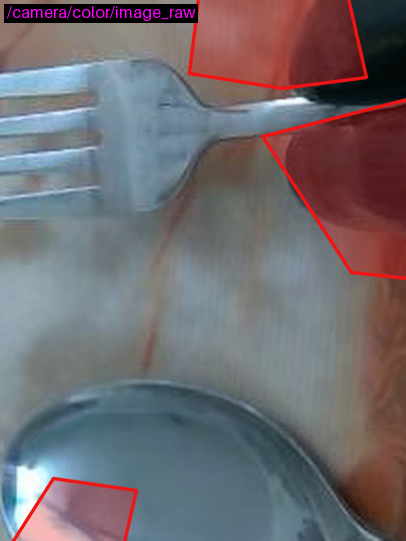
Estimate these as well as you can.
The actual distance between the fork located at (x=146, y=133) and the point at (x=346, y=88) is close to 1.9 inches.
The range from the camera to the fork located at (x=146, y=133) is 5.3 inches.
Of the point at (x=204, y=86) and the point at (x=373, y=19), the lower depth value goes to the point at (x=373, y=19).
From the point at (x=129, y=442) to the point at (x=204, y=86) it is 2.4 inches.
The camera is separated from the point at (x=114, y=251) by 5.9 inches.
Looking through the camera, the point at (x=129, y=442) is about 5.5 inches away.
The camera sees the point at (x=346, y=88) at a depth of 3.6 inches.
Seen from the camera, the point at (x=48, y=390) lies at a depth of 6.6 inches.
